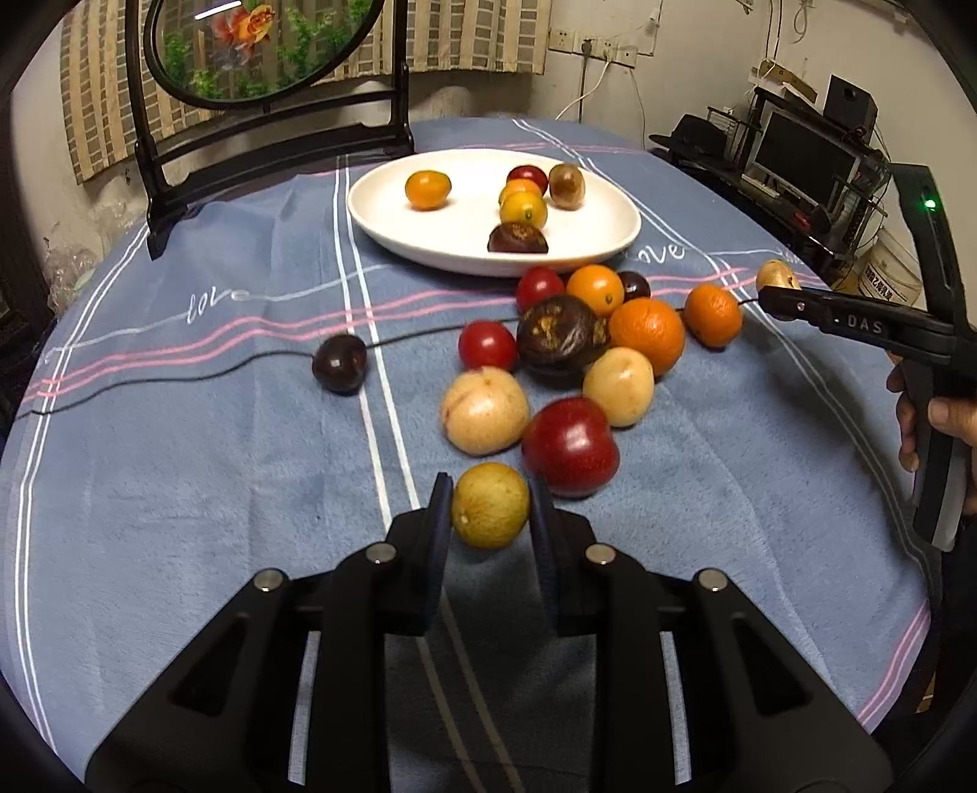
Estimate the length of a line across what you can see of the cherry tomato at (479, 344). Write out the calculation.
Physical size ≈ 2.9 cm
Edges: (458, 344), (516, 346)
Size in pixels = √((516 - 458)² + (346 - 344)²) = 58 px
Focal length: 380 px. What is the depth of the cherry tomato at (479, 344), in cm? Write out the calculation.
Distance = focal length · physical size / size in pixels = 380 · 2.9 / 58 = 19.0 cm
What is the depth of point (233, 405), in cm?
17.3
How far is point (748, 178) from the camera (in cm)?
83.5
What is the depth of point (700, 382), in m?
0.207
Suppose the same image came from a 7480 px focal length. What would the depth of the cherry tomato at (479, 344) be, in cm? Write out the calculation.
Distance = focal length · physical size / size in pixels = 7480 · 2.9 / 58 = 374.0 cm
